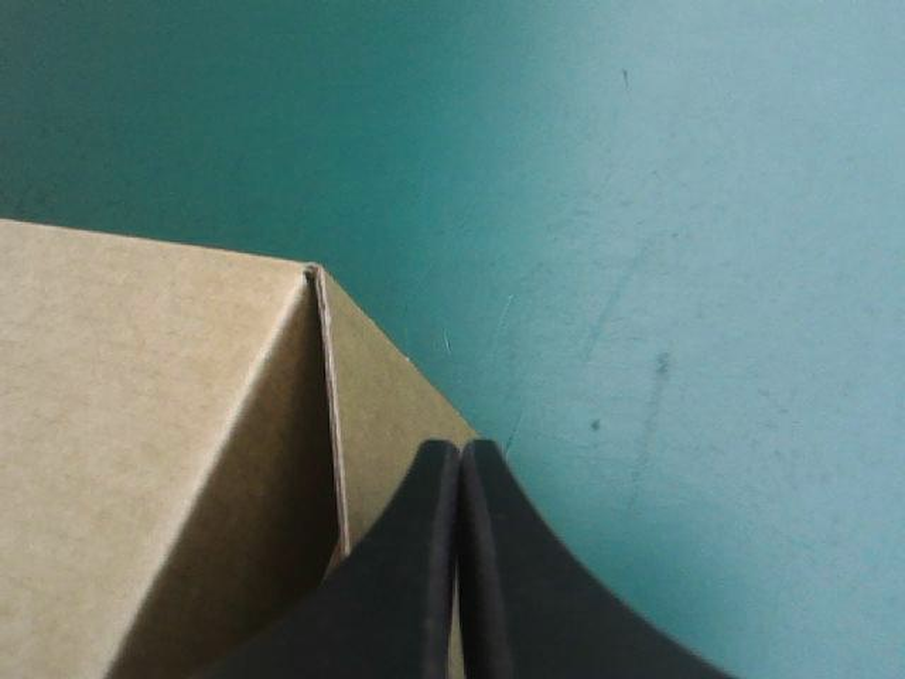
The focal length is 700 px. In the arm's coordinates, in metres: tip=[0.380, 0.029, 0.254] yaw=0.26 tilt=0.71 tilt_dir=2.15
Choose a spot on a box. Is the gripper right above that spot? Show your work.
Box: pixel (212, 423)
Spot straight below the gripper: (563, 516)
Offset right in the picture ≈ -0.032 m
Offset up in the picture ≈ 0.008 m
Picture right, in the arm's axes = (cos(yaw), sin(yaw)) = (cos(0.26), sin(0.26)) = (0.966, 0.257)
Picture up, in the arm's axes = (-sin(yaw), cos(yaw)) = (-0.257, 0.966)
Move = offset right * picture right + offset up * picture up = -0.032 * (0.966, 0.257) + 0.008 * (-0.257, 0.966) = (-0.033, 0.000) m
Goal = tip + move = (0.380, 0.029) + (-0.033, 0.000) = (0.347, 0.029) m
Distance to move = sqrt((-0.033)^2 + 0.000^2) = 0.033 m
Lined up (within 0.02 m)? 0.033 >= 0.02, so no
